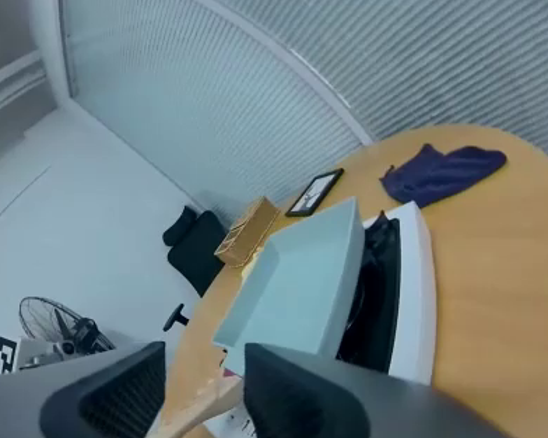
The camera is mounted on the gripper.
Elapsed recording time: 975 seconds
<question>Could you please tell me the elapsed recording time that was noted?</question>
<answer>The elapsed recording time noted is 975 seconds.</answer>
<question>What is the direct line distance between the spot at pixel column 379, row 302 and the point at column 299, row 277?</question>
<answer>0.109 meters</answer>
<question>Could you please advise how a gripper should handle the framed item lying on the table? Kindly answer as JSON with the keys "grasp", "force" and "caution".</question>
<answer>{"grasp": "hold it by opposite edges of the frame", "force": "gentle", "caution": "avoid pressing on the front surface, which may be fragile"}</answer>
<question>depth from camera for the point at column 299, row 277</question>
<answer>0.287 meters</answer>
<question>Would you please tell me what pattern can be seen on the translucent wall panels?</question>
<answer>Fine parallel ridges or stripes</answer>
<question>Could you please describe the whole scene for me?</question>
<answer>The tilted view shows a wooden table holding a framed item, a woven-looking box, a crumpled dark cloth and some shallow containers. Ribbed translucent panels stand behind the table, and a dark office chair and a fan are visible over a pale floor. Dark gripper fingers appear at the bottom of the picture.</answer>
